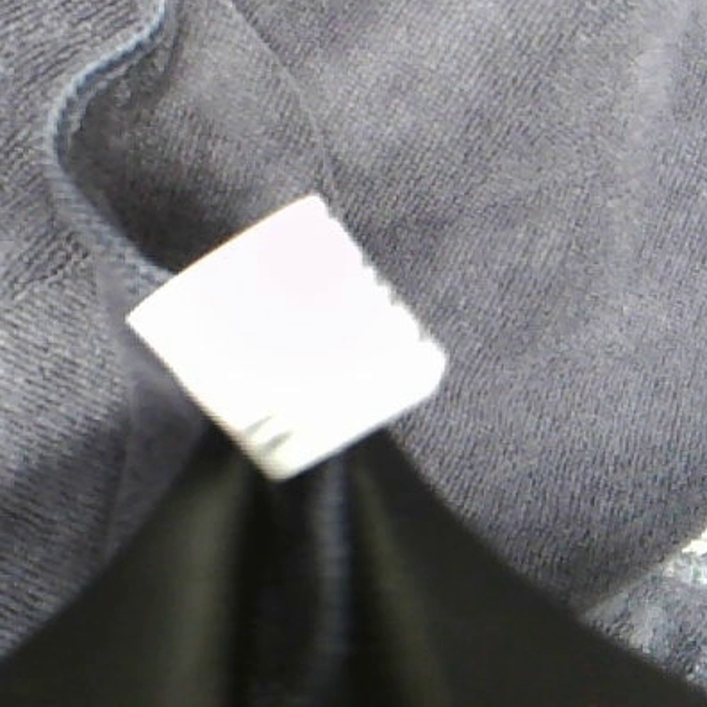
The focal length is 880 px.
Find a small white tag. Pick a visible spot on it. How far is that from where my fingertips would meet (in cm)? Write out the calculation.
Where the fingertips would meet: at (281, 471), depth ≈ 12.1 cm
Small white tag: at (279, 331), depth ≈ 9.6 cm
Forward = object depth − fingertip depth = 9.6 − 12.1 = -2.5 cm
Right of the fingertips ≈ 0.0 cm
Down from the fingertips ≈ -2.2 cm
Total distance = √(forward² + right² + down²) = √((-2.5)² + 0.0² + (-2.2)²) = 3.3 cm
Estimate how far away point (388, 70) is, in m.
0.156
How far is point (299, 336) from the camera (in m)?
0.096
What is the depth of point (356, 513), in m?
0.093
